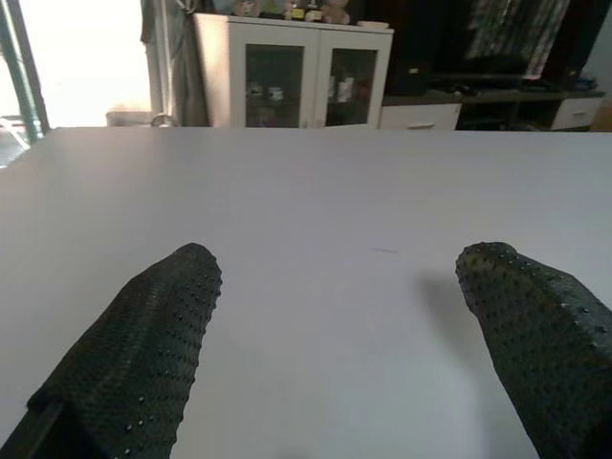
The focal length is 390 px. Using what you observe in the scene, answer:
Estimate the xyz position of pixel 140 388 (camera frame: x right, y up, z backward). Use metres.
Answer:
(-0.026, -0.025, -0.060)

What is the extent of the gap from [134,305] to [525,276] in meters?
0.07

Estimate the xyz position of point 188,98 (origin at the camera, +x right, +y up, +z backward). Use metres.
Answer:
(-0.400, 0.436, -1.296)

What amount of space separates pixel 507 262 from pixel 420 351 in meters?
0.18

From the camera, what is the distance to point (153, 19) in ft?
4.05

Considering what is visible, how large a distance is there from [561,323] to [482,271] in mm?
27

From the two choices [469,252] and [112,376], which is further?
[469,252]

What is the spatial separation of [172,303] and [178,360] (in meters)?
0.01

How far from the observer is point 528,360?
0.242 ft

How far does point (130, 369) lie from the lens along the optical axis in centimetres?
5.9

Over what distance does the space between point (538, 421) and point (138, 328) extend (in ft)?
0.24

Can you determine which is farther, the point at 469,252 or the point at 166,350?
the point at 469,252

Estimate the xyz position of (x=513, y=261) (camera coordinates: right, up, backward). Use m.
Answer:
(0.044, -0.007, -0.084)

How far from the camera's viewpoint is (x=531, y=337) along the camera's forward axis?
73 millimetres

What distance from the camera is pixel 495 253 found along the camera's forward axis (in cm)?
9.0

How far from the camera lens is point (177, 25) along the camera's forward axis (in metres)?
1.24

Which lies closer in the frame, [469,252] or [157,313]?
[157,313]

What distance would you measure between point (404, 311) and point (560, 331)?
22.2 cm

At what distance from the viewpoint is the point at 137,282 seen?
0.248 ft

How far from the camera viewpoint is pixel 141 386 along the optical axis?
0.06 m

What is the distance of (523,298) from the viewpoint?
0.253 ft
